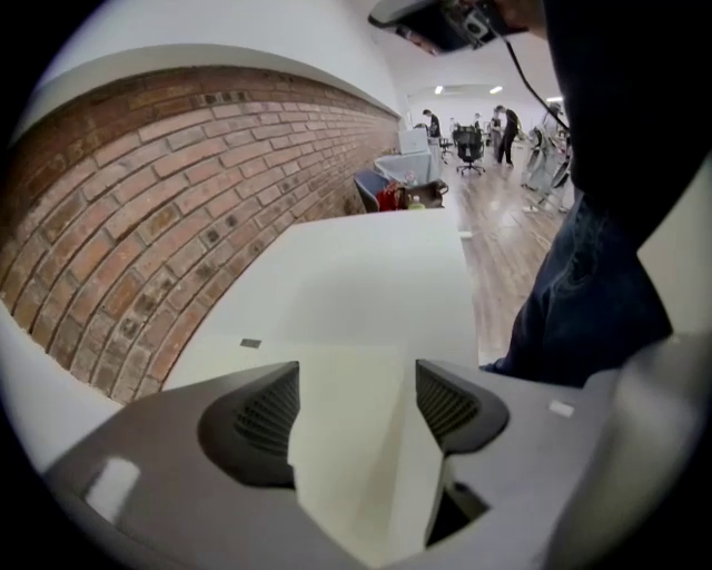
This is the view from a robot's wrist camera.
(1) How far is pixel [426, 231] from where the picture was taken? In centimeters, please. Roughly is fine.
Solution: 38 cm
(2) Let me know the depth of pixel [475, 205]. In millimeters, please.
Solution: 1783 mm
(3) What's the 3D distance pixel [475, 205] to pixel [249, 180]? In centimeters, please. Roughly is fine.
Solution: 240 cm
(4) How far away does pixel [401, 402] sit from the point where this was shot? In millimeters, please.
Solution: 169 mm
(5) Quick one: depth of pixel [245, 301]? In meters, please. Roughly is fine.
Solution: 0.39 m
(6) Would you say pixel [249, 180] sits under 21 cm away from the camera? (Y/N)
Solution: N
